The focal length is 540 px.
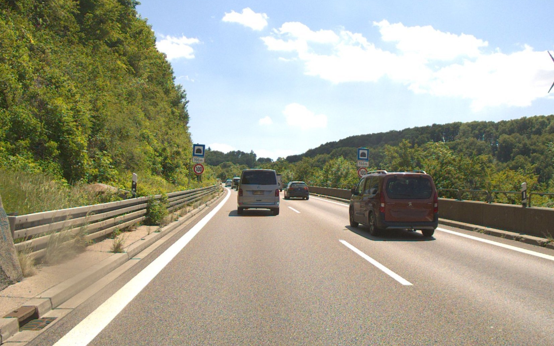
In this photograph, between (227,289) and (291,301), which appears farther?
(227,289)

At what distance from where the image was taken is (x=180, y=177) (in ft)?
149

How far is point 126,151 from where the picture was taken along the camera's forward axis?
24.6 meters

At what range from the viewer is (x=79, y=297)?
22.6 feet

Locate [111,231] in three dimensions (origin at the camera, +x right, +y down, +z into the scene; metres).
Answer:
(-3.71, 1.26, 12.05)

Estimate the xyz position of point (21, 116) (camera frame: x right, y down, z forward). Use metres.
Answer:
(-7.26, -1.55, 15.21)

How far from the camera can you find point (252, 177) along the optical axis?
2276cm

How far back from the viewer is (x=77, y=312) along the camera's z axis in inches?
239

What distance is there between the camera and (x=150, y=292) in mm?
7090

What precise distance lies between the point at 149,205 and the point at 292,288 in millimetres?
9508

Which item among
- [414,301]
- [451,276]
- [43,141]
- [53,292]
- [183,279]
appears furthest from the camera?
[43,141]

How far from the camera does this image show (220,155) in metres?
38.2

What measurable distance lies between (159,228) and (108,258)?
5637mm

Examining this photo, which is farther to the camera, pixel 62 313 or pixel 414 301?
pixel 414 301

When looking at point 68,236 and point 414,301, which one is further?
point 68,236

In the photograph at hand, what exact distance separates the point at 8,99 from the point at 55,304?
1089 centimetres

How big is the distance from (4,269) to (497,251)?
1000 centimetres

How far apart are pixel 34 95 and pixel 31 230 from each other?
1012cm

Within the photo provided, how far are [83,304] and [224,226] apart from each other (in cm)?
1084

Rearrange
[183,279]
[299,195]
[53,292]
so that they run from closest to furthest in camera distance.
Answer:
[53,292] < [183,279] < [299,195]

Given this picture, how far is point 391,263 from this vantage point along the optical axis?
33.7ft

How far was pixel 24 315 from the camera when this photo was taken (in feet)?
18.2

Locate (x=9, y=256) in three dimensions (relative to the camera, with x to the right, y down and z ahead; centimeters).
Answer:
(-339, 102, 679)
